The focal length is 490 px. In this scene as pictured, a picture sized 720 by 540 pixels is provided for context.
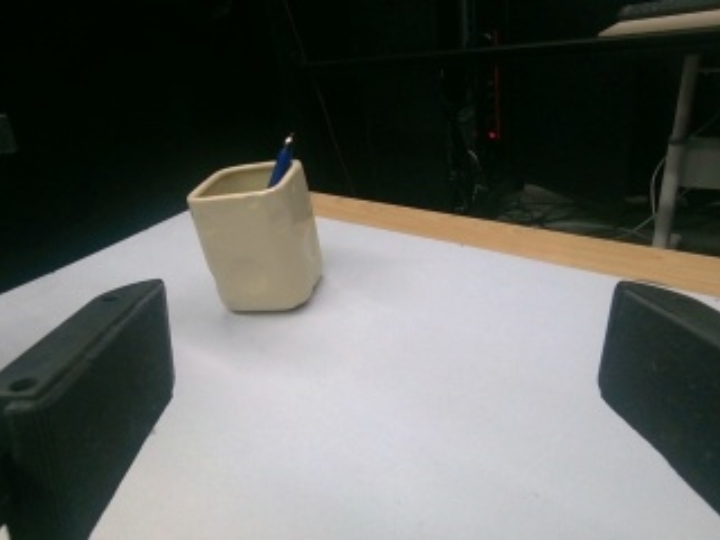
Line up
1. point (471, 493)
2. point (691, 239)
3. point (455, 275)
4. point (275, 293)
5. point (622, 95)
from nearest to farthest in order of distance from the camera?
1. point (471, 493)
2. point (275, 293)
3. point (455, 275)
4. point (622, 95)
5. point (691, 239)

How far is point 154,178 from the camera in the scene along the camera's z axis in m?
1.234

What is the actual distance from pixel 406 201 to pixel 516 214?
665mm

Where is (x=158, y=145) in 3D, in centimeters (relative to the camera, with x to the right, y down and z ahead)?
(-52.2, -32.4, 123.4)

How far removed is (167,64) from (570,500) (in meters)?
1.317

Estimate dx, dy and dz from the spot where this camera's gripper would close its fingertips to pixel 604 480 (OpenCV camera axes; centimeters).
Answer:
(11.5, 9.5, 12.9)

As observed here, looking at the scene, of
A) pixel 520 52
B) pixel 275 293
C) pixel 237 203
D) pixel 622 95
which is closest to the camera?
pixel 237 203

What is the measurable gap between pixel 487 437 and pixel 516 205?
2.073 meters

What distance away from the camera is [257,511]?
0.246 m

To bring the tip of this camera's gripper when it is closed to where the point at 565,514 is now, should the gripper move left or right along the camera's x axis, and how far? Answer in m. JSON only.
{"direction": "right", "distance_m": 0.092}

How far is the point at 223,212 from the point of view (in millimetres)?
364

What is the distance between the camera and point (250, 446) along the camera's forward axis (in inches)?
11.29

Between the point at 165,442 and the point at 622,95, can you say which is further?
the point at 622,95

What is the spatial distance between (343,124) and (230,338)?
128.7cm

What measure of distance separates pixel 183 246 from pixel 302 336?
0.273m

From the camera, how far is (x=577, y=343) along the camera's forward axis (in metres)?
0.333

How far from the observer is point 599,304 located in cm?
36.8

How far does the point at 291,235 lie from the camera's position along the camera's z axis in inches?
15.09

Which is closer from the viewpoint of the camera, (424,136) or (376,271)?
(376,271)

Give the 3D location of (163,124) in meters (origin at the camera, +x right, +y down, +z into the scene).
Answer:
(-0.510, -0.376, 1.234)

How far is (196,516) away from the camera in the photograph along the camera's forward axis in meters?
0.247

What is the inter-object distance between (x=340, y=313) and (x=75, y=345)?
336 millimetres

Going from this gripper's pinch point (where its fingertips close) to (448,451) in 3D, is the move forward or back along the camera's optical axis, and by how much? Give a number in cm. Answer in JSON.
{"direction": "forward", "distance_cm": 15.5}

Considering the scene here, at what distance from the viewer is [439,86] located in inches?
60.69

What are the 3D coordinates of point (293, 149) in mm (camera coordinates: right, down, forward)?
(-209, -376, 1519)

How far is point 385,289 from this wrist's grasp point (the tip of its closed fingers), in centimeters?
31.5

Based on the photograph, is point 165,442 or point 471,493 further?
point 165,442
